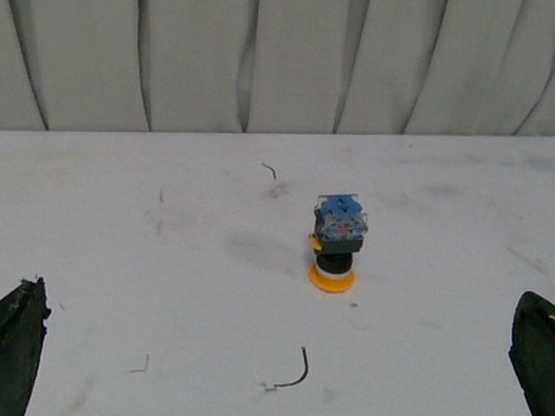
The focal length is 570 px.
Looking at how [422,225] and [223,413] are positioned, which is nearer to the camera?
[223,413]

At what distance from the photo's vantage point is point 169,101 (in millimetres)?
650

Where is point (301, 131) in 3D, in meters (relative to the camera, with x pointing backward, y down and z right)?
(-0.697, -0.094, 0.029)

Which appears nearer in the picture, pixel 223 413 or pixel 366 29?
pixel 223 413

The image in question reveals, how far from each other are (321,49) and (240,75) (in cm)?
9.6

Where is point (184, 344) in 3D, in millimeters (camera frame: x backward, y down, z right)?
(-421, 100, -69)

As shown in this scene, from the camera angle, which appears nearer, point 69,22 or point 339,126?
point 69,22

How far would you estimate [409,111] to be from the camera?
700 mm

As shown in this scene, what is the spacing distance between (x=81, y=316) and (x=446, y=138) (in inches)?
19.23

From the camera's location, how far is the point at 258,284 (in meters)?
0.481

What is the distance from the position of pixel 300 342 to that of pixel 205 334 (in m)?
0.070

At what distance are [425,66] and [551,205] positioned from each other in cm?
19.8

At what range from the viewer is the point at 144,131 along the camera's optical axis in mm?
676

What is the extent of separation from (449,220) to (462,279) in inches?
3.39

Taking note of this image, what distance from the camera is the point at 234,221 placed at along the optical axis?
548mm

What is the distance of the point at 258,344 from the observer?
429 mm

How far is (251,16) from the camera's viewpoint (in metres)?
0.591

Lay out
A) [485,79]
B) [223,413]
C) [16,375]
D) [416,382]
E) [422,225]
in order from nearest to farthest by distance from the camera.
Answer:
[16,375] < [223,413] < [416,382] < [422,225] < [485,79]

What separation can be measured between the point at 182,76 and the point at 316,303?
30.5 cm

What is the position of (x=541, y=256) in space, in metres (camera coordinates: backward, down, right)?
(-0.545, 0.042, 0.237)

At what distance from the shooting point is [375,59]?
0.636 metres

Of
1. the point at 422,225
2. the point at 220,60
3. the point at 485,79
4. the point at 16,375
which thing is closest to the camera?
the point at 16,375

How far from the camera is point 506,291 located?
1.645 ft
